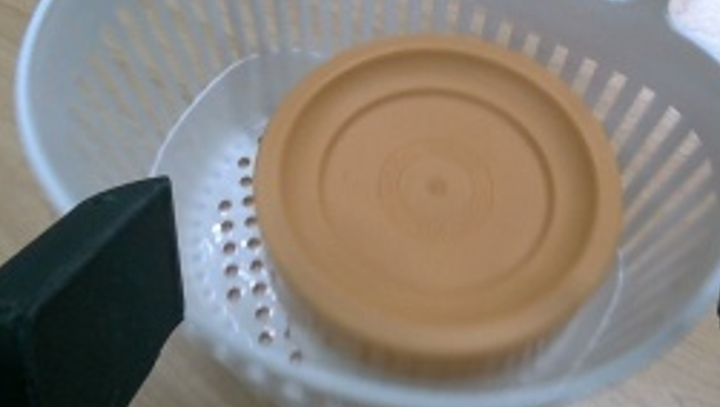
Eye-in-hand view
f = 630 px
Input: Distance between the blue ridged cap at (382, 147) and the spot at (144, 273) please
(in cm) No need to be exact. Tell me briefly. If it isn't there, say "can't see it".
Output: can't see it
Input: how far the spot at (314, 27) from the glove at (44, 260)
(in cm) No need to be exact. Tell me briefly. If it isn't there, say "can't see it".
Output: can't see it
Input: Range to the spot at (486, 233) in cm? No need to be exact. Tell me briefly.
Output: I'd estimate 13 cm.
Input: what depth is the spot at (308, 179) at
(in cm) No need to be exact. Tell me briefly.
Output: Looks like 14 cm.
